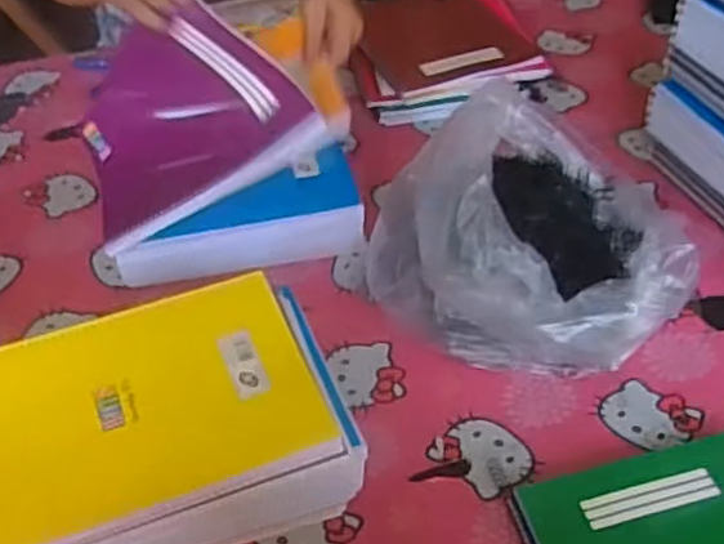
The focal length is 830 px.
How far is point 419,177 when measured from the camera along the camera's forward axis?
0.794m

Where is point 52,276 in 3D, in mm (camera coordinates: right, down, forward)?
(-335, 8, 927)

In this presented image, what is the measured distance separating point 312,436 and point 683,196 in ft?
1.915

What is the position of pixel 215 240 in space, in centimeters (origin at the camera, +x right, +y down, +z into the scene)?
(-15.2, -3.1, 89.1)

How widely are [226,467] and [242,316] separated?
0.467 feet

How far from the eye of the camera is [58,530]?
22.80 inches

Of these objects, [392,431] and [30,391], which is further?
[392,431]

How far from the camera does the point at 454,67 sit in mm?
1135

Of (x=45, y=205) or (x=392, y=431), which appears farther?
(x=45, y=205)

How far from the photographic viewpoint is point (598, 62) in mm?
1219

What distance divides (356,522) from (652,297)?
0.328 meters

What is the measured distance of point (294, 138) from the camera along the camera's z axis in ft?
2.722

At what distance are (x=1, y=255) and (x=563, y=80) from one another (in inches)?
30.45

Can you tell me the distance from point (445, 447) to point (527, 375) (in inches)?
4.52

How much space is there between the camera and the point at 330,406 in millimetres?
648

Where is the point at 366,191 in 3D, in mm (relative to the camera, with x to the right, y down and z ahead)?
(7, -94, 1003)

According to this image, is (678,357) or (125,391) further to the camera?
(678,357)

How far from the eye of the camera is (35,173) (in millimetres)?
1092

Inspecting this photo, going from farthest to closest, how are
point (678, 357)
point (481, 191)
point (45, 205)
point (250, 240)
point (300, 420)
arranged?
point (45, 205) > point (250, 240) > point (678, 357) > point (481, 191) > point (300, 420)

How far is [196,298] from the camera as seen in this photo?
2.394 ft

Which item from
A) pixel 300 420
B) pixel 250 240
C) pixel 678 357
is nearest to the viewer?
pixel 300 420

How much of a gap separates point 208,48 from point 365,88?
0.331 meters

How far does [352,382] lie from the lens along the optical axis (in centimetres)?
78.0
